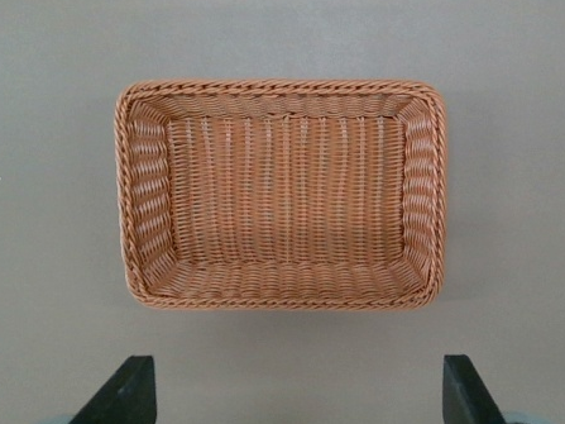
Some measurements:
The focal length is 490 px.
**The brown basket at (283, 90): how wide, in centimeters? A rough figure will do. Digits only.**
24

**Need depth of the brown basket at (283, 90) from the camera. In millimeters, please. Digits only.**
504

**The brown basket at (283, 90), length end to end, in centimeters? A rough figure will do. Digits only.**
34

